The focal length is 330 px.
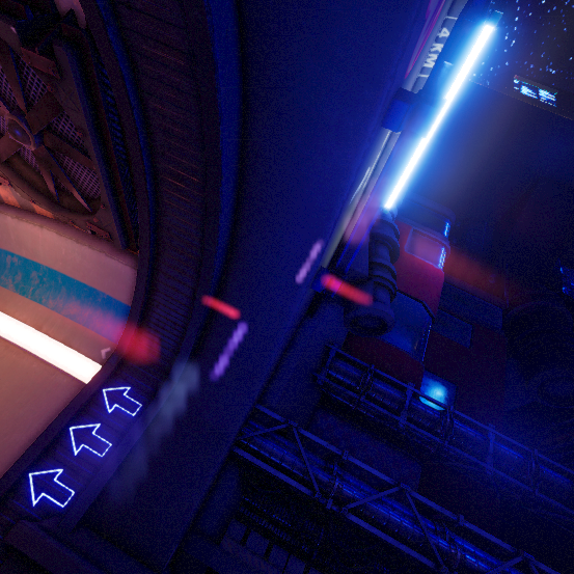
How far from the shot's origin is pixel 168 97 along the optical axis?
6530mm

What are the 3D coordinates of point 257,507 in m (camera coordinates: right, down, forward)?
(-1.29, 9.62, 14.07)

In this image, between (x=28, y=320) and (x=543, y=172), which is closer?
(x=28, y=320)

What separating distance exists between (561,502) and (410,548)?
45.5ft

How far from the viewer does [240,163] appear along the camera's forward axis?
7683 millimetres

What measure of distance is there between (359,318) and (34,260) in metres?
14.8

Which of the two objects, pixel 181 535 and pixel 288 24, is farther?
pixel 181 535

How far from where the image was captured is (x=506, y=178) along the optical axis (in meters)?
59.9

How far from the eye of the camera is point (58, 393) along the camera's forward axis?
36.2 ft

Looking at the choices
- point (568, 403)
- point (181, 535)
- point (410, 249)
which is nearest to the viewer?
point (181, 535)

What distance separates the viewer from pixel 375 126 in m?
5.70

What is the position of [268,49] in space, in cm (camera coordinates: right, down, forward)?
(-31, -377, 544)

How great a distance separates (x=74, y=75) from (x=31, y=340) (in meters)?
10.5

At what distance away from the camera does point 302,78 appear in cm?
558

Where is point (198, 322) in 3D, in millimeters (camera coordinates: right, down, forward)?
(-2827, 1141, 10424)

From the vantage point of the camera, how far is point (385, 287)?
18.0 meters

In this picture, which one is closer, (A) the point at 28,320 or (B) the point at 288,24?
(B) the point at 288,24

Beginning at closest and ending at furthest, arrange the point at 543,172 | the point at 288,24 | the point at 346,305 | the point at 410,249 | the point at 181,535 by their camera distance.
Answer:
1. the point at 288,24
2. the point at 181,535
3. the point at 346,305
4. the point at 410,249
5. the point at 543,172

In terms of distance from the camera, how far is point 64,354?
12260 millimetres

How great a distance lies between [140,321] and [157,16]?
8.57 metres

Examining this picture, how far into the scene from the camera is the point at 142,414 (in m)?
10.4

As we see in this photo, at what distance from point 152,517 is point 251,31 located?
11664mm

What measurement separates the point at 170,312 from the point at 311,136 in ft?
23.9
